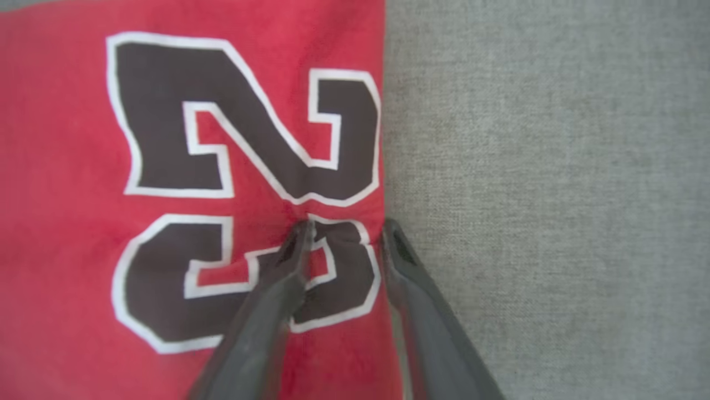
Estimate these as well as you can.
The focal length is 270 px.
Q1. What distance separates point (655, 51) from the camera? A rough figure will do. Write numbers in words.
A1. nine centimetres

